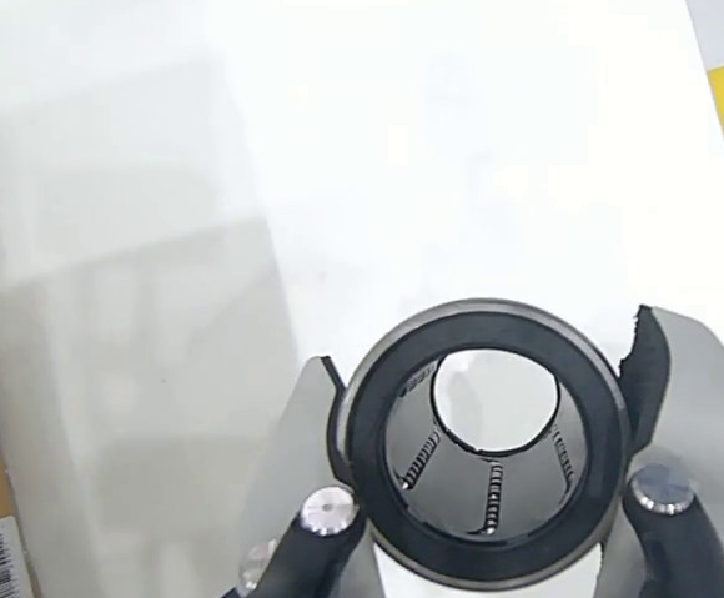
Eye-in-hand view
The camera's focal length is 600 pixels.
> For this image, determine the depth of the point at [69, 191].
Approximately 290 millimeters
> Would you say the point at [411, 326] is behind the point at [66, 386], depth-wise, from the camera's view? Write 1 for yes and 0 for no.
0
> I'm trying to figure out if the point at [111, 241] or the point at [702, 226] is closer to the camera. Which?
The point at [702, 226]
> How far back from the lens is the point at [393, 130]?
Approximately 251 millimeters
